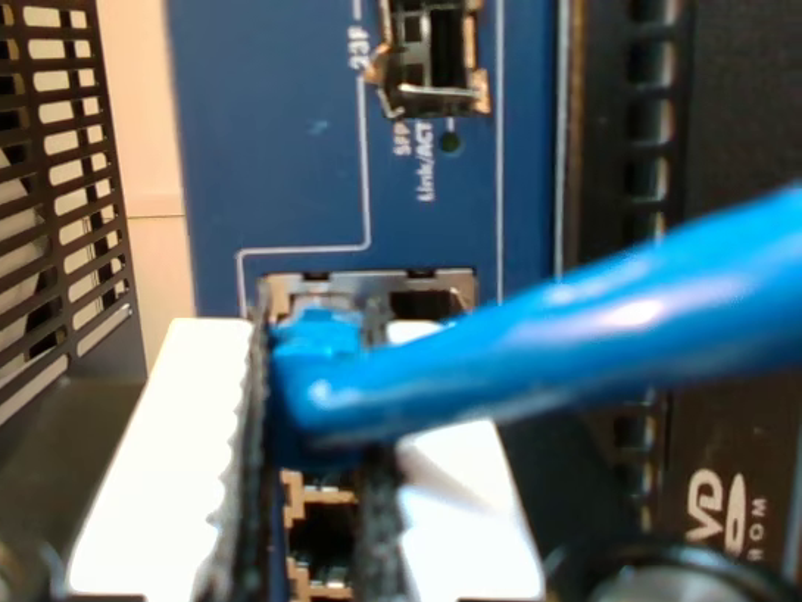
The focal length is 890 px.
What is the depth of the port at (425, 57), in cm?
9.3
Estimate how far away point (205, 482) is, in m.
0.08
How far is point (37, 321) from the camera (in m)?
0.40
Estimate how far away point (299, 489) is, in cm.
11.9
